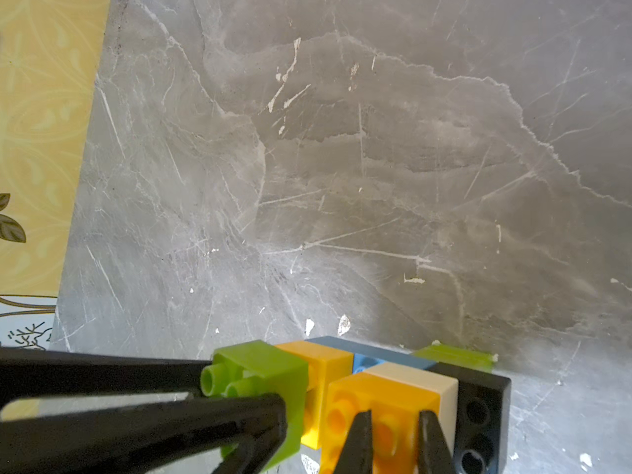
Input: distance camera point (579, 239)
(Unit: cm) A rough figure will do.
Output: around 12 centimetres
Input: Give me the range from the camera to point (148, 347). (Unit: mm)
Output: around 321 millimetres
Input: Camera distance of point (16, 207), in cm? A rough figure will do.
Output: around 53 centimetres
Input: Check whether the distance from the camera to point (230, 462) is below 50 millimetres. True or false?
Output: false
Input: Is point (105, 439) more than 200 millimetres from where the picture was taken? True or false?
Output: false
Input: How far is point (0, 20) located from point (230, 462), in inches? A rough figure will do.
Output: around 26 inches
